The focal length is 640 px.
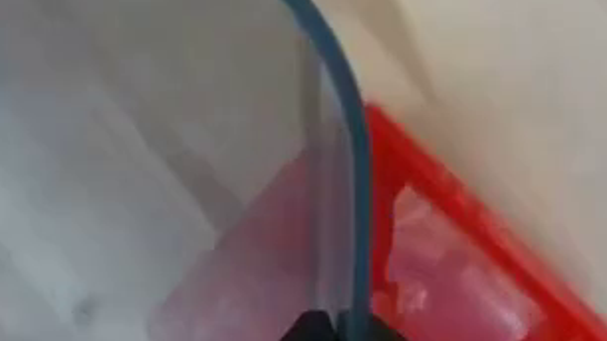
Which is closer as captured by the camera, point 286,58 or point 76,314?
point 286,58

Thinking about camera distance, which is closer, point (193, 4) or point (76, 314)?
point (193, 4)

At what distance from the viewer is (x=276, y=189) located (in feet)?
0.90

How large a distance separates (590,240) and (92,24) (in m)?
0.22

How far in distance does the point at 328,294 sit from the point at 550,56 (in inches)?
5.18

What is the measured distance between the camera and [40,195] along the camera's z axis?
0.940 ft

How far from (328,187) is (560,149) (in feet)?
0.31

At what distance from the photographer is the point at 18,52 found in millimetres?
277

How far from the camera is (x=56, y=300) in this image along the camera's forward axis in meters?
0.29

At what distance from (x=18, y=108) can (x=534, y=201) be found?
223mm

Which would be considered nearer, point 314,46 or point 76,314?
point 314,46

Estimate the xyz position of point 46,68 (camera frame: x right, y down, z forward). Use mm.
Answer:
(-110, -43, 277)

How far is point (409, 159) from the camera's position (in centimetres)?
25.6

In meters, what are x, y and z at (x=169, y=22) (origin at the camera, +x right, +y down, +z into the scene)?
(-0.055, -0.060, 0.269)

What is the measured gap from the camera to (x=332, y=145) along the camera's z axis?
10.60 inches

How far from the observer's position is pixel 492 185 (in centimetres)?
26.5

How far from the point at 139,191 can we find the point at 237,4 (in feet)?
0.29

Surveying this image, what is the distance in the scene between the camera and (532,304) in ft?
0.86

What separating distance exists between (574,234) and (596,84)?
0.198ft

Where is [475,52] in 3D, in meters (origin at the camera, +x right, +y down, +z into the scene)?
(0.067, -0.045, 0.258)

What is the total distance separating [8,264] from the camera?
29.4cm
